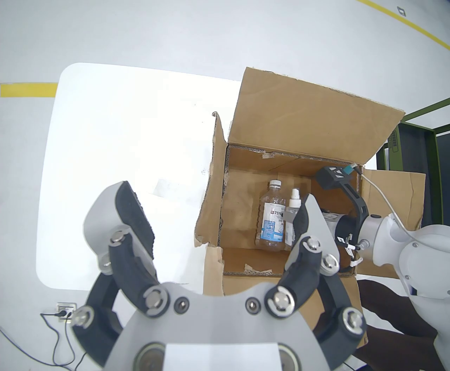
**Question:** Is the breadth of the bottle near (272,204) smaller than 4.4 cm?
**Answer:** No

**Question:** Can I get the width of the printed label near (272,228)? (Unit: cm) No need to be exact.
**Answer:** 5 cm

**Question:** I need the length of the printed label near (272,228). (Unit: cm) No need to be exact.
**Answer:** 9 cm

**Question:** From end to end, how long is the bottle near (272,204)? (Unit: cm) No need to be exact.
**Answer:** 18 cm

